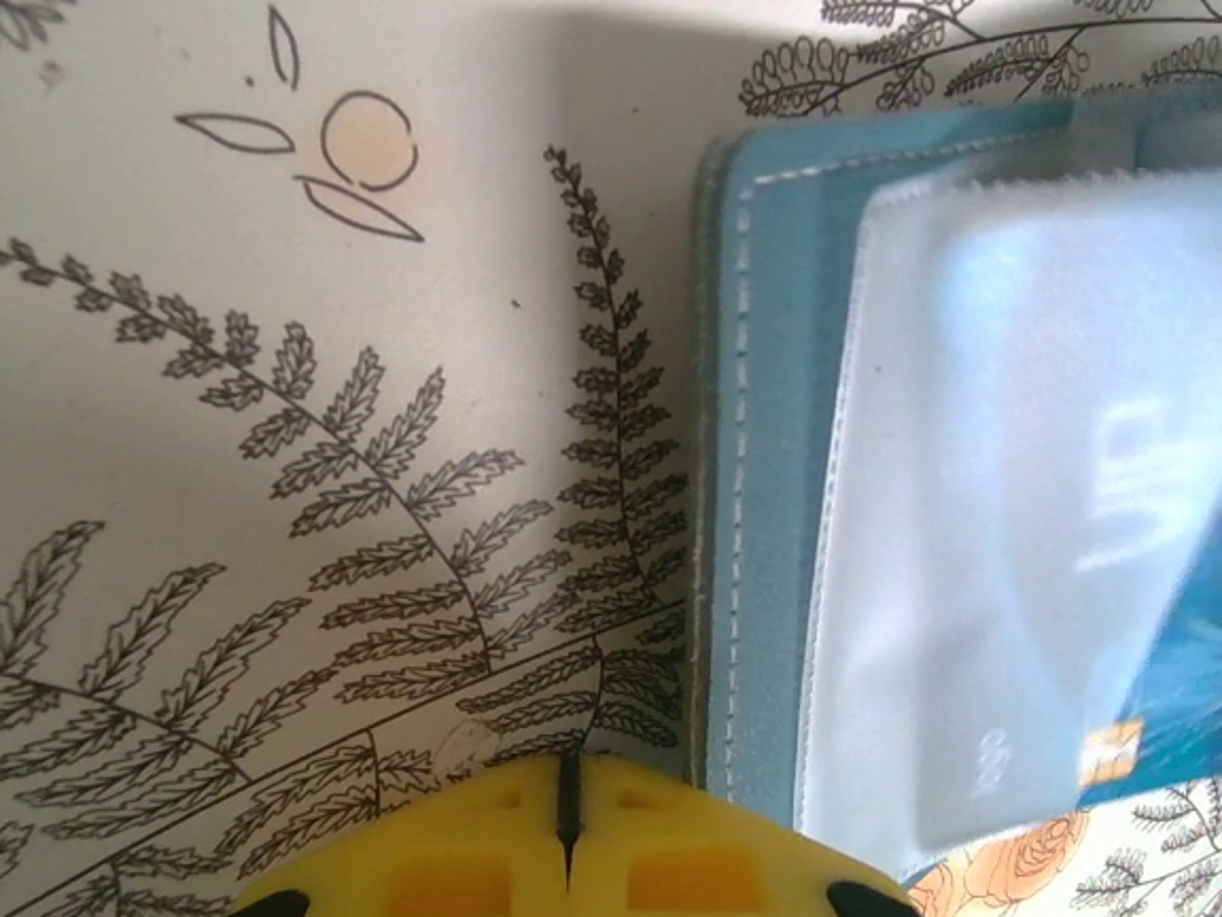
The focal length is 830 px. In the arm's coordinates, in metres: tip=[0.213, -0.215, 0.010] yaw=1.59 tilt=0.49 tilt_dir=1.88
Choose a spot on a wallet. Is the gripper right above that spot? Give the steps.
Wallet: at (959, 319)
Where the gripper would land: (564, 792)
Gap right in the picture ≈ 0.033 m
Gap up in the picture ≈ 0.052 m
Picture right, in the arm's axes = (cos(yaw), sin(yaw)) = (cos(1.59), sin(1.59)) = (-0.019, 1.000)
Picture up, in the arm's axes = (-sin(yaw), cos(yaw)) = (-1.000, -0.019)
Move = gap right * picture right + gap up * picture up = 0.033 * (-0.019, 1.000) + 0.052 * (-1.000, -0.019) = (-0.053, 0.032) m
Target = tip + move = (0.213, -0.215) + (-0.053, 0.032) = (0.160, -0.183) m
Distance to move = sqrt((-0.053)^2 + 0.032^2) = 0.062 m
Lined up (within 0.02 m)? 0.062 >= 0.02, so no
